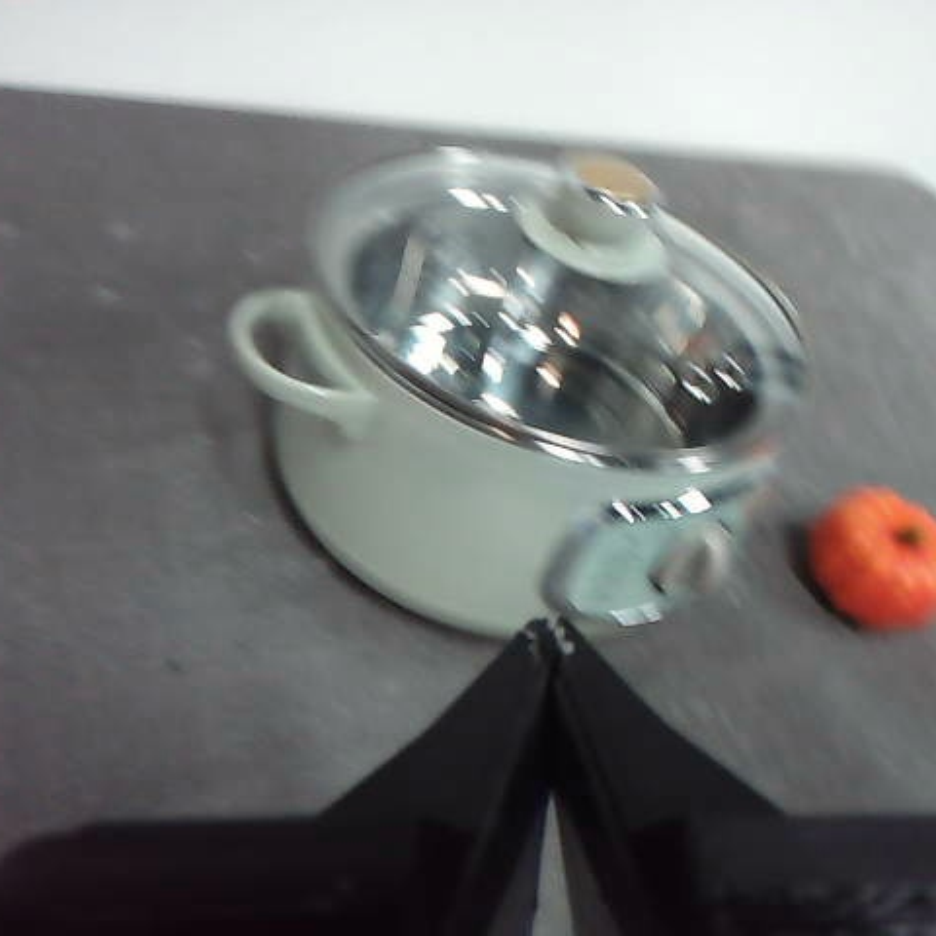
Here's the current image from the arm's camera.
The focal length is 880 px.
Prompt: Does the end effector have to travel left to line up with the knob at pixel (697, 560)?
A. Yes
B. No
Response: B

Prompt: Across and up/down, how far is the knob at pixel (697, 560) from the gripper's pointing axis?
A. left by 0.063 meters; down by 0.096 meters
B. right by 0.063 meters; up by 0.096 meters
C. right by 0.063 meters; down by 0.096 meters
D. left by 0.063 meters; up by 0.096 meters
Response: C

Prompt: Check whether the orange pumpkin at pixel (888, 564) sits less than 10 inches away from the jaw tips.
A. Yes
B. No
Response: B

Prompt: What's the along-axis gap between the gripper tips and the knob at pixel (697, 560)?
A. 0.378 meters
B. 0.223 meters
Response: B

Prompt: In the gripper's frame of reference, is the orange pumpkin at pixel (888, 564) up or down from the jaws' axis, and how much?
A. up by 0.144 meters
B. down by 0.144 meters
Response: B

